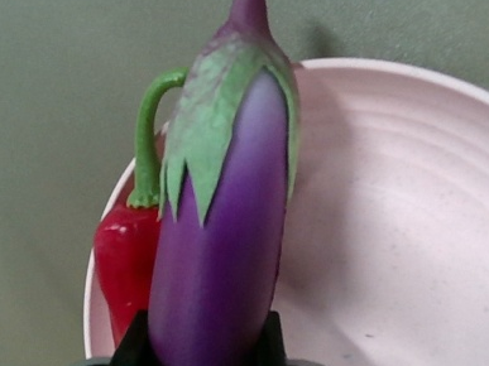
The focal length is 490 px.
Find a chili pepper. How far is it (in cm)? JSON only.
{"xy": [126, 250], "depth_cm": 17.0}
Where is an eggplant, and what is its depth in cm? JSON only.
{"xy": [214, 242], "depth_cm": 12.1}
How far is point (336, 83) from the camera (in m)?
0.16
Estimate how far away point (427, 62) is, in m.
0.16
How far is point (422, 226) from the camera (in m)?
0.16
